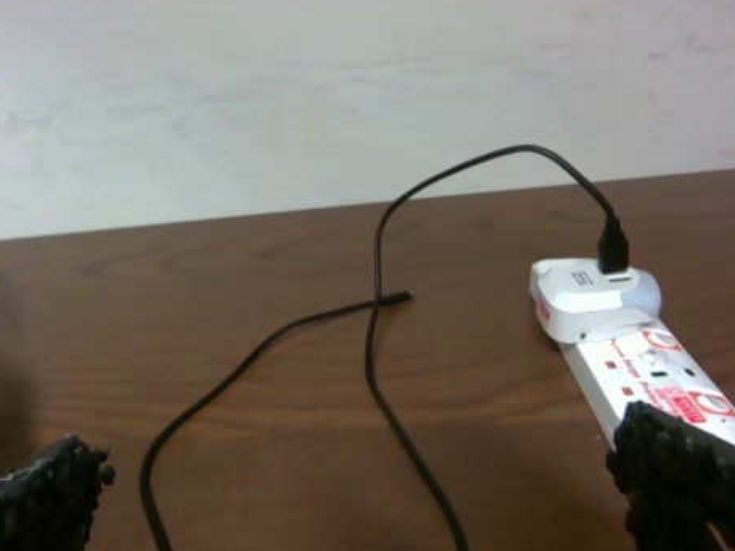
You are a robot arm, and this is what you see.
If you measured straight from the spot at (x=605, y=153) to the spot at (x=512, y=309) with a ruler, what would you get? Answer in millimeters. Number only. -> 282
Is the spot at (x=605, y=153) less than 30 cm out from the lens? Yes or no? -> No.
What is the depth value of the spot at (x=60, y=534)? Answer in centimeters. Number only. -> 8.1
